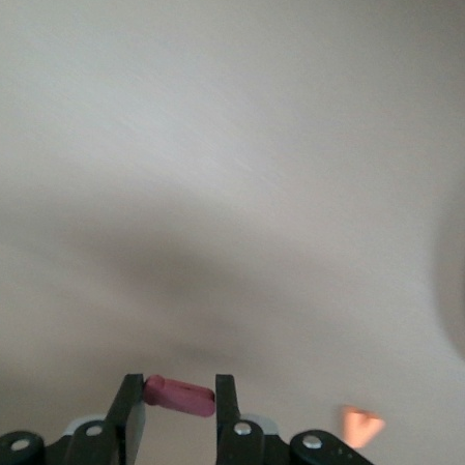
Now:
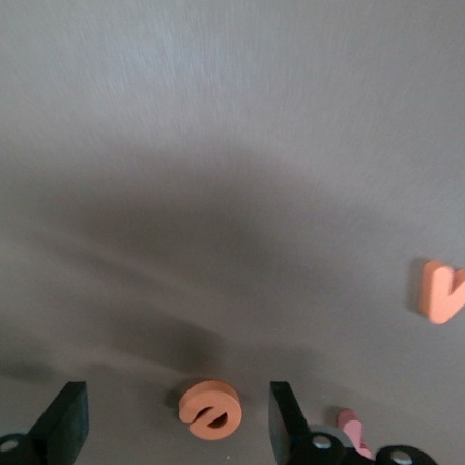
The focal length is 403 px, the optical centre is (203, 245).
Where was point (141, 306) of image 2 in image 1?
[164, 432]
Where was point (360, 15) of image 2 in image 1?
[302, 268]
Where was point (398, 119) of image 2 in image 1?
[326, 324]
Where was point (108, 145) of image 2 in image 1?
[151, 337]
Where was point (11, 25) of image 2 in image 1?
[100, 272]
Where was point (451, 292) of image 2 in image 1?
[362, 427]
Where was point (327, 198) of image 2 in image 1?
[284, 368]
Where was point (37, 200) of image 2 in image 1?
[104, 367]
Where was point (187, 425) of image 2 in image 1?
out of view
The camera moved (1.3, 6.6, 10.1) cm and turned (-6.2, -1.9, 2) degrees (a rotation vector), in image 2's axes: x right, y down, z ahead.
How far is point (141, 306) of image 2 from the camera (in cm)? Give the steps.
Match in image 1: (164, 432)
Lens distortion: small
Corrected for the turn = (164, 432) rotated by (6.2, 1.9, -2) degrees = (184, 382)
Disparity in y = 382 - 306 = 76 px
Pixels from centre = 382 - 245 = 137 px
Depth = (focal length * move down - pixels from centre * move ahead) / disparity = (403 * 6.6 - 137 * 10.1) / 76 = (2659.8 - 1383.7) / 76 = 1276.1 / 76 = 16.8 cm
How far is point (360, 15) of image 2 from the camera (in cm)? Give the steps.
Match in image 1: (302, 268)
Lens distortion: small
Corrected for the turn = (302, 268) rotated by (6.2, 1.9, -2) degrees = (316, 221)
Disparity in y = 221 - 15 = 206 px
Pixels from centre = 221 - 245 = -24 px
Depth = (focal length * move down - pixels from centre * move ahead) / disparity = (403 * 6.6 - (-24) * 10.1) / 206 = (2659.8 - (-242.4)) / 206 = 2902.2 / 206 = 14.1 cm
